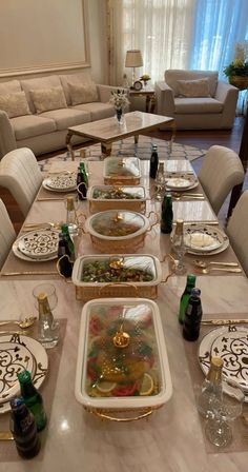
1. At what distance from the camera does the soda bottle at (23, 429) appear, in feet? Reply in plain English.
About 3.8 feet from the camera.
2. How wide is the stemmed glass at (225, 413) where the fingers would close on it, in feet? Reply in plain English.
It measures about 0.2 feet.
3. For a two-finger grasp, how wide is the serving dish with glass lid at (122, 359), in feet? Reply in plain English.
My estimate is 0.8 feet.
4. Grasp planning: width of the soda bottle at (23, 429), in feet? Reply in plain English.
Best guess: 0.2 feet.
